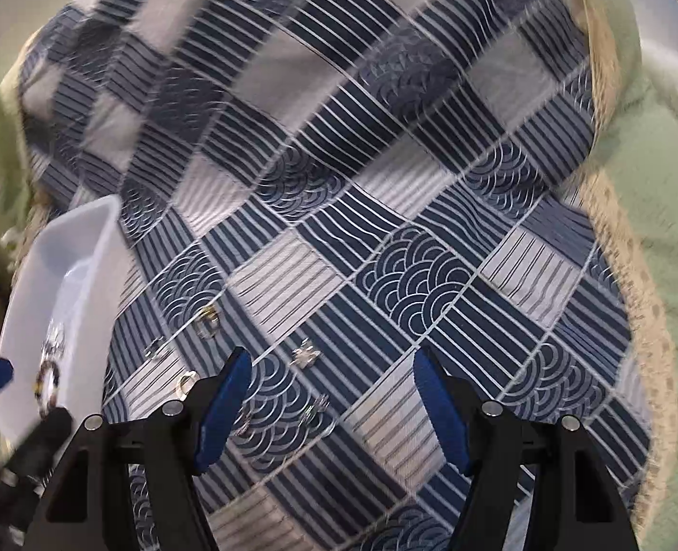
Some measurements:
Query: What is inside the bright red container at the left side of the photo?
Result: The container is white, not red, and it holds a few small shiny jewelry-like pieces.
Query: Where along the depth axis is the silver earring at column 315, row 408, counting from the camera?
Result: around 19.2 cm
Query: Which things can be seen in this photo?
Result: A patchwork-patterned cloth with a fringed edge, a white container, several small shiny jewelry-like items, pale green fabric and a black gripper with blue pads.
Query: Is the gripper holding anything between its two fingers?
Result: No, its fingers are open and nothing is gripped between them.
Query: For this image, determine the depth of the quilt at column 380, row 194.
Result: around 26.9 cm
